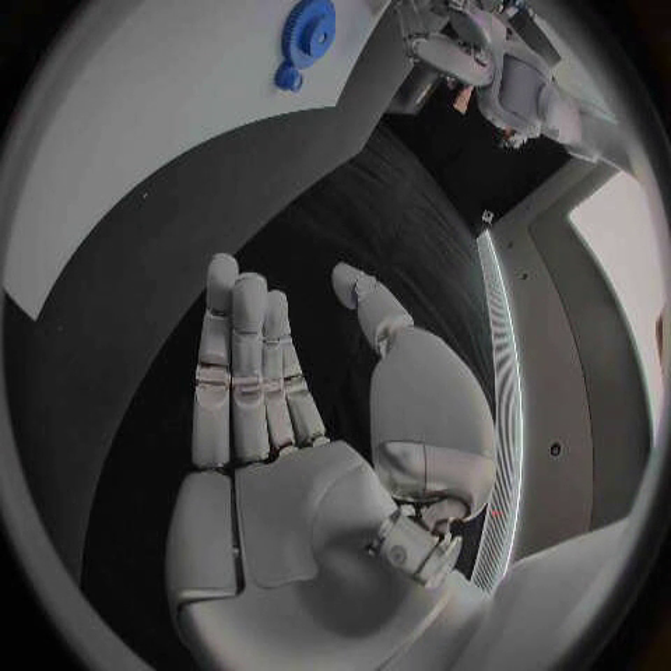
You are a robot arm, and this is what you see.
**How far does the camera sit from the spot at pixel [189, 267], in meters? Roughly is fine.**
Approximately 0.17 m.

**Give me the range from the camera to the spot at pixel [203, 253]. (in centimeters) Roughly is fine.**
Roughly 18 cm.

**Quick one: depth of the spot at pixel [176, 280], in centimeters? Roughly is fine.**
Around 16 cm.

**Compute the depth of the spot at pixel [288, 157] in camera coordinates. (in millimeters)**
222 mm from the camera.

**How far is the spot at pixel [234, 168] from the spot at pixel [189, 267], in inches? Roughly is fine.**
4 in or so.

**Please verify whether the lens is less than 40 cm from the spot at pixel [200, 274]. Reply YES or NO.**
YES.

